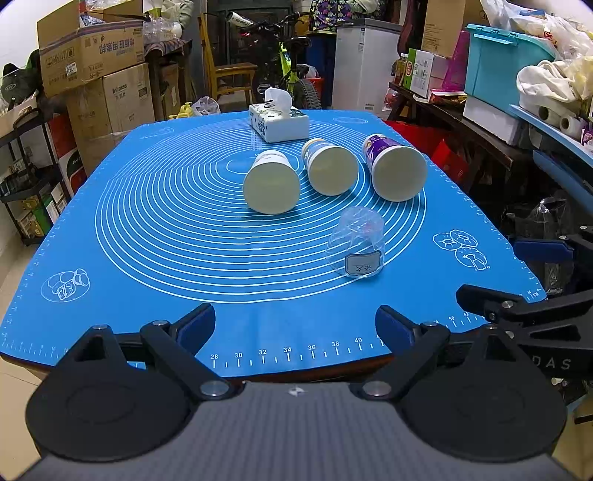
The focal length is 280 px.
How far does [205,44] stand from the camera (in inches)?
62.04

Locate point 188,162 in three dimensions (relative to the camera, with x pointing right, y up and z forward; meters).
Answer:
(-0.192, 0.138, 0.449)

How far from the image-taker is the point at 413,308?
23.6 centimetres

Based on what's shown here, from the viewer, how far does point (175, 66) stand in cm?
141.0

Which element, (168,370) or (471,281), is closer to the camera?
(168,370)

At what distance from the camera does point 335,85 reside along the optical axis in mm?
1858

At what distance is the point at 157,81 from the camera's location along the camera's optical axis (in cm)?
113.1

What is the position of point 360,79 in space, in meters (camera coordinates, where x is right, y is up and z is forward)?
(0.366, 0.951, 1.406)

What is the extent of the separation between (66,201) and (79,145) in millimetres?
259

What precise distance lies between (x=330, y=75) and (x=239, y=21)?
98.4 cm

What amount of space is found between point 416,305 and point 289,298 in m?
0.12

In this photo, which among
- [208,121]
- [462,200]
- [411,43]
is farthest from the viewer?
[411,43]

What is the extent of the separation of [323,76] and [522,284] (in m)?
2.29

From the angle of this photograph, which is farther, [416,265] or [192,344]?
[416,265]

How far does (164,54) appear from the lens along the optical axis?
1007 mm

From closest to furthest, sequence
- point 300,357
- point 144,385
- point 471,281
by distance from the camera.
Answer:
1. point 144,385
2. point 300,357
3. point 471,281

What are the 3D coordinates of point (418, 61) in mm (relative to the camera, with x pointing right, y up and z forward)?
(531, 793, 950)

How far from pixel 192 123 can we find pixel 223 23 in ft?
8.63

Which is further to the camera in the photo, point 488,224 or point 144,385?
point 488,224

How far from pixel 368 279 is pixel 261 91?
4.199ft

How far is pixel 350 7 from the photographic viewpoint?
1.41 metres

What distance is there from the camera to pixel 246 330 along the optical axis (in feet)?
0.71

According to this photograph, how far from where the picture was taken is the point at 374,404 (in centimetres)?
5.3
